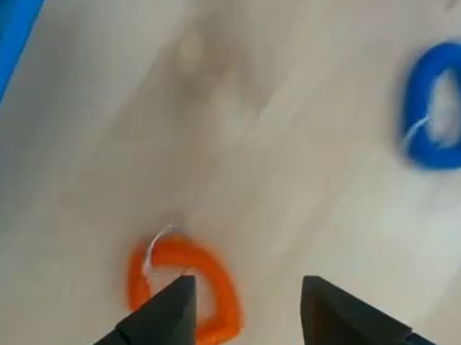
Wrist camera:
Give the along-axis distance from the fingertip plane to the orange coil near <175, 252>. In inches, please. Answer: 2.5
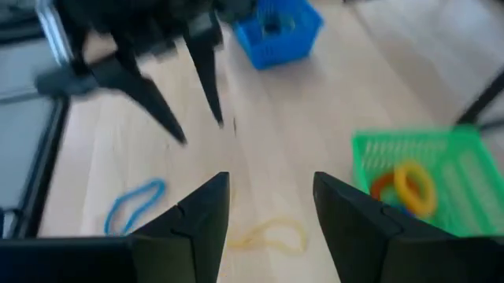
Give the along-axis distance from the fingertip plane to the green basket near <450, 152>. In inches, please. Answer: 5.2
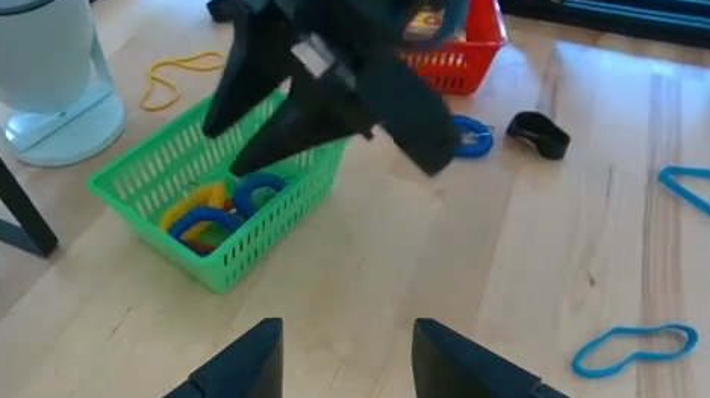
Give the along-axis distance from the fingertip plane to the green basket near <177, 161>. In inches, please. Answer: 10.6
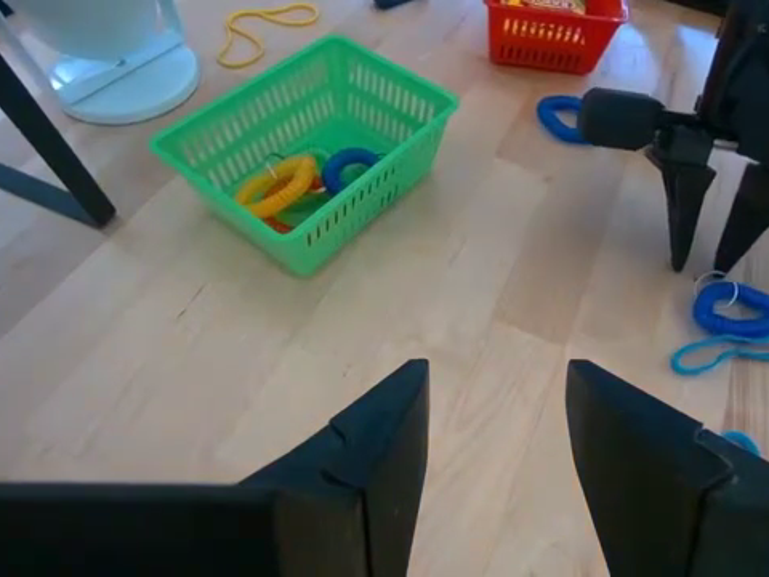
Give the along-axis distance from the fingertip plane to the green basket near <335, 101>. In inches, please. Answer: 12.2
